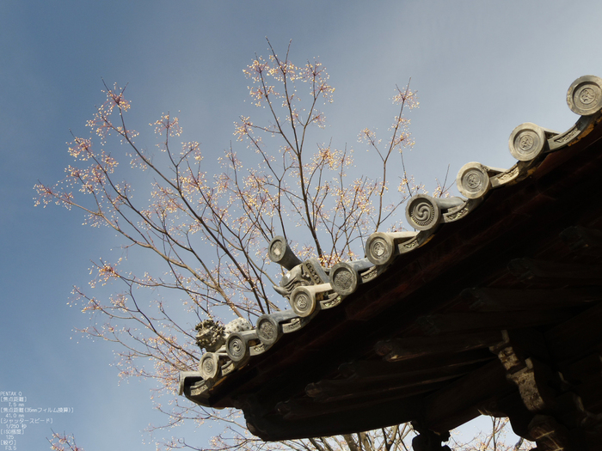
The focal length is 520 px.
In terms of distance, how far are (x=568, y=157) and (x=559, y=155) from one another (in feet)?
0.36

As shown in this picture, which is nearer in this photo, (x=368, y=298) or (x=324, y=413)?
(x=368, y=298)

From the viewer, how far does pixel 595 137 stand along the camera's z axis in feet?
7.75

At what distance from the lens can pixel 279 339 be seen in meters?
3.42

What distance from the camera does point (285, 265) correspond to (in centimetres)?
399

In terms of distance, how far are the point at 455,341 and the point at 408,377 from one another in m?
0.77

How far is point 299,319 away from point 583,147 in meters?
1.76

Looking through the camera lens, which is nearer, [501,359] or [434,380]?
[501,359]

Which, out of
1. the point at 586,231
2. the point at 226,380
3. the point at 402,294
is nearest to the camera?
the point at 586,231

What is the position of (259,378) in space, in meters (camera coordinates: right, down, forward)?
(-0.32, 1.16, 3.95)

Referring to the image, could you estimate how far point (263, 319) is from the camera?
320 cm

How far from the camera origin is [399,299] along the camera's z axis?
3244 millimetres

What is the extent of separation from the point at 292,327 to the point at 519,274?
1.32 meters

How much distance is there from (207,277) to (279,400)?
5.16 meters

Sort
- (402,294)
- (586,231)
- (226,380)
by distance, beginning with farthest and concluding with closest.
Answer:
(226,380)
(402,294)
(586,231)

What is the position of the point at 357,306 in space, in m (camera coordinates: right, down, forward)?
(0.35, 0.51, 3.26)

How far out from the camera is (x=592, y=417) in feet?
11.3

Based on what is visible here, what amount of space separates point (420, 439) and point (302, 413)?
4.52 feet

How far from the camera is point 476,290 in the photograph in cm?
291

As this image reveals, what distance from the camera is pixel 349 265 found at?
281 centimetres

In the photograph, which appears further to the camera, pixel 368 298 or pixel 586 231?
pixel 368 298

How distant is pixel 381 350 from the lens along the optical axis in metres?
3.06

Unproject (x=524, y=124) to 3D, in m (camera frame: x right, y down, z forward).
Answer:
(0.94, -0.42, 2.19)
